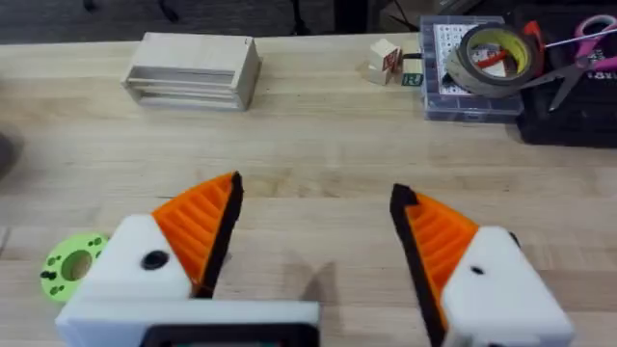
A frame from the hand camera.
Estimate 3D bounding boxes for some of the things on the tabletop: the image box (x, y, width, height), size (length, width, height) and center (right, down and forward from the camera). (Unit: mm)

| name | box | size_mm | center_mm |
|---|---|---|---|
| small wooden block | [368, 39, 31, 31] | [35, 34, 60] | [113, -169, 542] |
| wooden box | [121, 33, 139, 77] | [190, 108, 55] | [-179, -161, 564] |
| small wooden block | [359, 62, 32, 24] | [61, 23, 28] | [102, -164, 557] |

